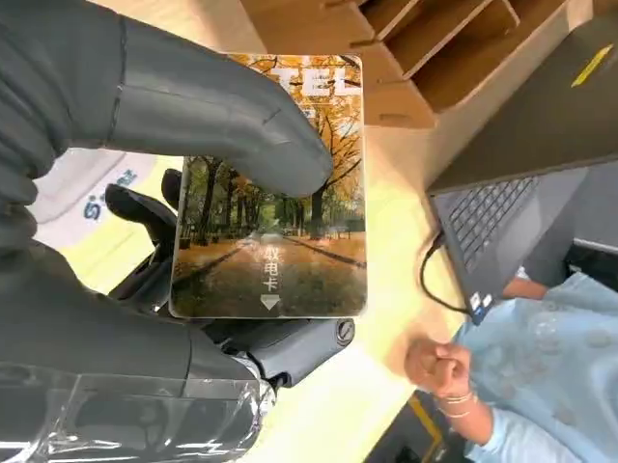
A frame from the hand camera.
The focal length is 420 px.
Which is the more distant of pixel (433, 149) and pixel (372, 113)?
pixel (433, 149)
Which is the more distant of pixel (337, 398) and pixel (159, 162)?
pixel (337, 398)
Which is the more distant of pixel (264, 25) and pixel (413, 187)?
pixel (413, 187)
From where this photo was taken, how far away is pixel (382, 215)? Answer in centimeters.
42.5 cm
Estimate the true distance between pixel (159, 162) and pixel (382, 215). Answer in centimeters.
23.6 cm
